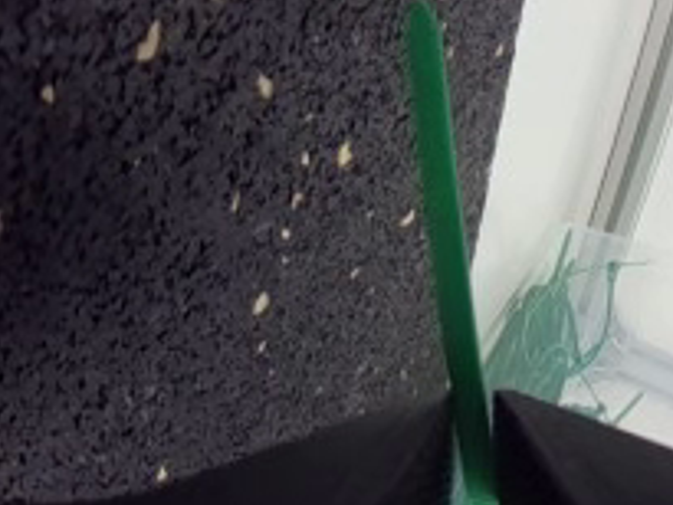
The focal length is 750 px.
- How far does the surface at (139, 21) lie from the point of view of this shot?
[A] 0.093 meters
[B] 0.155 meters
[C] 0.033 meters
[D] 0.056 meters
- A
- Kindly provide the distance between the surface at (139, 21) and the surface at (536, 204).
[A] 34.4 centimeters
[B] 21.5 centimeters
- A
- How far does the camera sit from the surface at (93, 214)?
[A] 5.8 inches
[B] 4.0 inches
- B
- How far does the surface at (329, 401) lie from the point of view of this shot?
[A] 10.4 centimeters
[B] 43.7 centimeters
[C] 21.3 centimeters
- C
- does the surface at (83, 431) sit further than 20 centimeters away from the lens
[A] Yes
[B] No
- B
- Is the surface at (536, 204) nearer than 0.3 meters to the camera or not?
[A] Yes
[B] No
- B
